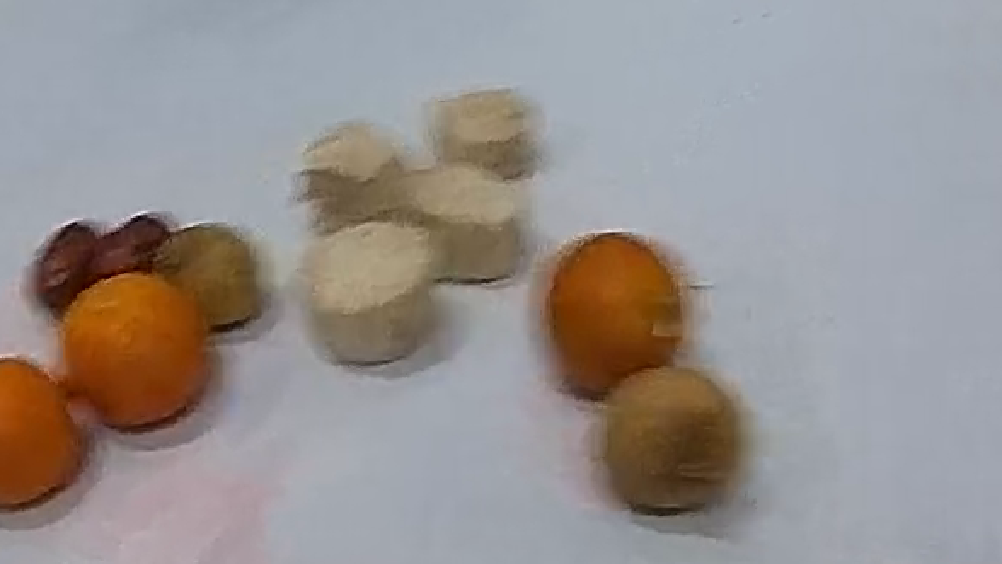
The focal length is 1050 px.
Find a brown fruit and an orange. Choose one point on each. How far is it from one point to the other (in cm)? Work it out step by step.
Brown fruit: pixel (672, 438), depth ≈ 18.2 cm
Orange: pixel (612, 314), depth ≈ 20.2 cm
Gap in the image plane ≈ 2.3 cm
Depth gap = 20.2 − 18.2 = 2.0 cm
Distance = √(gap in the image plane² + depth gap²) = √(2.3² + 2.0²) = 3.0 cm
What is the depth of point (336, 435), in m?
0.22
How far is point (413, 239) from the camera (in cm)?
23.4
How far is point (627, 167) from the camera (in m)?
0.28
